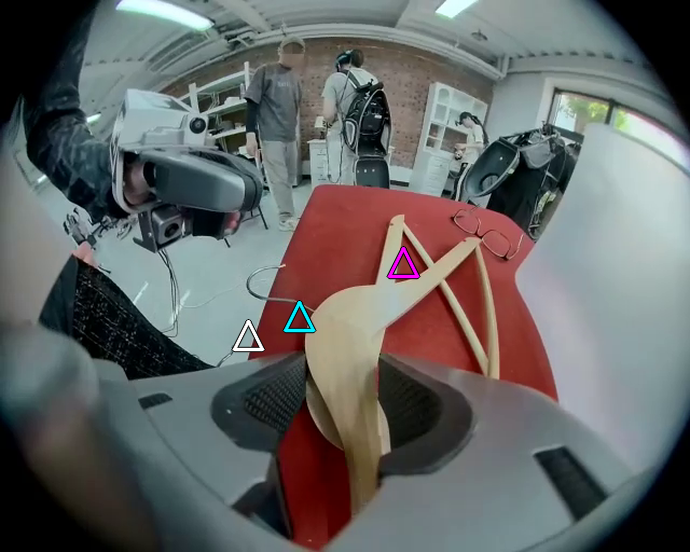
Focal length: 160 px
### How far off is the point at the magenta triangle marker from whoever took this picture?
19cm

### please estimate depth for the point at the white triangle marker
93cm

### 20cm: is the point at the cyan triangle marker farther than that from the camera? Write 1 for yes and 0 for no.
0

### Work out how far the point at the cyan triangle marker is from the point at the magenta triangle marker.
13cm

